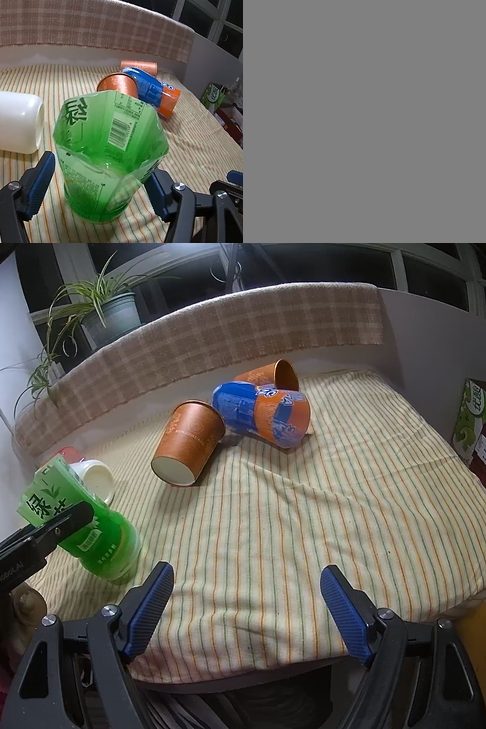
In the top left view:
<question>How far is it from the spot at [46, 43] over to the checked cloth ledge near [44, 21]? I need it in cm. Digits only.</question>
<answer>5.4</answer>
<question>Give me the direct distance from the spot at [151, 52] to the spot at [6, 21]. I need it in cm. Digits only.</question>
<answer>40.3</answer>
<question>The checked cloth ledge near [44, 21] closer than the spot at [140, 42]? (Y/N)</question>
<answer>Y.</answer>
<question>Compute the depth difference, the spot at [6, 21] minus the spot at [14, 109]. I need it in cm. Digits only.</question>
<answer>8.4</answer>
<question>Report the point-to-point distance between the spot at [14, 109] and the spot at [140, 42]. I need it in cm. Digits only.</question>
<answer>38.3</answer>
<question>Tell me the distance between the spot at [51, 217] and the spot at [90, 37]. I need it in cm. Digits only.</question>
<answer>36.8</answer>
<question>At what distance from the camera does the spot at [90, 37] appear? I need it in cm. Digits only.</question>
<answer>33.5</answer>
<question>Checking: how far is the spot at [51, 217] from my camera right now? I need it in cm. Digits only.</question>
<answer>12.6</answer>
